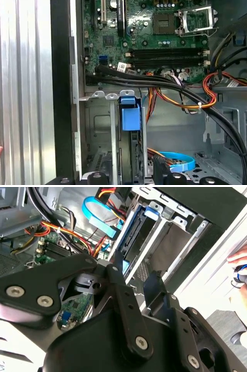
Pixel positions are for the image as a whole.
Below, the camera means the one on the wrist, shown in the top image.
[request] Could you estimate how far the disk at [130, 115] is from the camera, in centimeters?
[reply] Close to 21 centimeters.
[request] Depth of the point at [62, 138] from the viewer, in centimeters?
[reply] 20 centimeters.
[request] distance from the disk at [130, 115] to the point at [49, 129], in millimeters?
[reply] That's roughly 226 millimeters.
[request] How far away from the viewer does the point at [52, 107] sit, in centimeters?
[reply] 37 centimeters from the camera.
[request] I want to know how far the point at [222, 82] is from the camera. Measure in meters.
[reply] Estimated at 0.33 meters.
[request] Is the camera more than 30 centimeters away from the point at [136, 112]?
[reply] No
